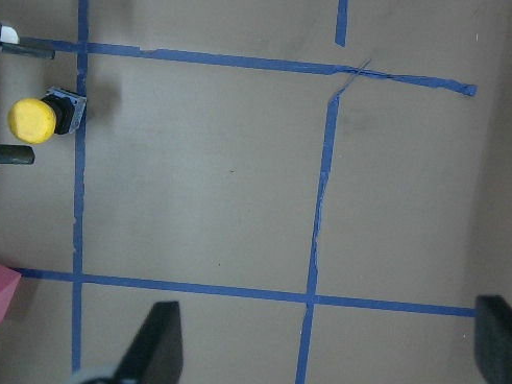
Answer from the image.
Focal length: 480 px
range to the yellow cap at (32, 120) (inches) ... 15.5
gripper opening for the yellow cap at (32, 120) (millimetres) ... 38
